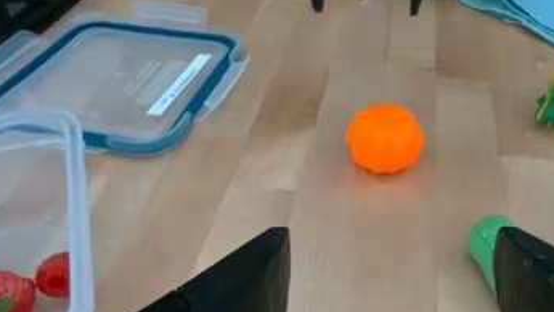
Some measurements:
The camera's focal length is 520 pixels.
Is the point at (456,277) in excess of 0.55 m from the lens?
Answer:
No.
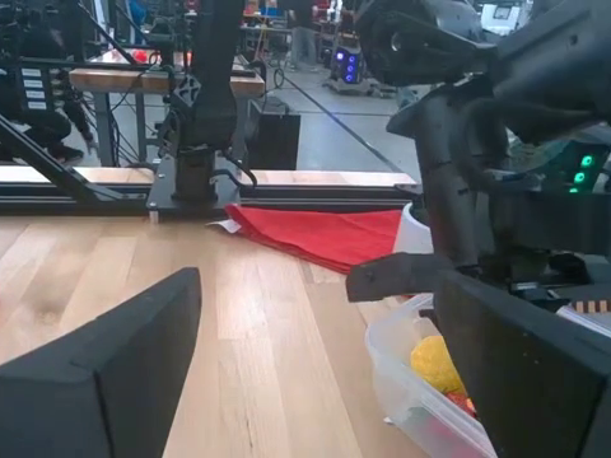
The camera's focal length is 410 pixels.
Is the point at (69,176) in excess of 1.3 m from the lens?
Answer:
No.
